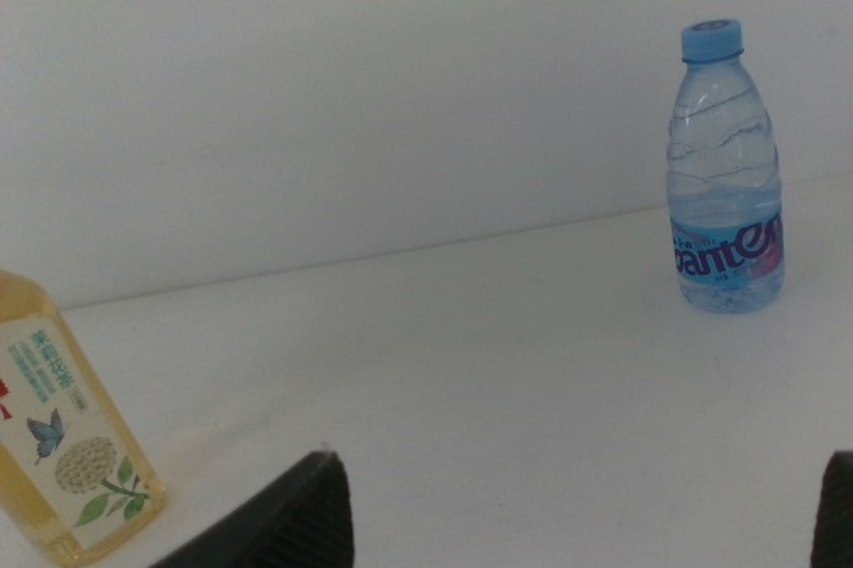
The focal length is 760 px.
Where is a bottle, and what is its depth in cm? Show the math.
Pixel: (721, 151)
Edge pixels: (669, 169), (778, 164)
Apparent span = √((778 - 669)² + (169 - 164)²) = 109 px
True span ≈ 6.1 cm
Depth = focal length · true span / apparent span = 760 · 6.1 / 109 = 42.5 cm
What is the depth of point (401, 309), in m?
0.553
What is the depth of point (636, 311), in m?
0.492
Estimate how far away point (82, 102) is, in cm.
58.3
